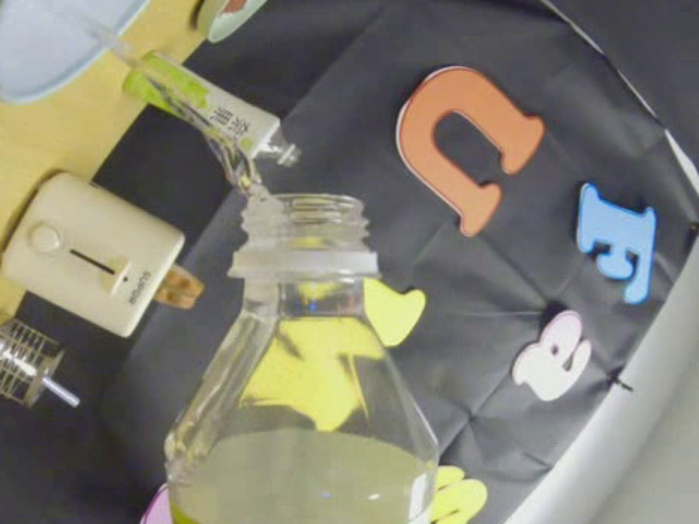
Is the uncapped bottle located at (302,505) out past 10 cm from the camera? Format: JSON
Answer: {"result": false}
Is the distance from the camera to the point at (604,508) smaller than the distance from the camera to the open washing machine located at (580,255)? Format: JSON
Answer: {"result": null}
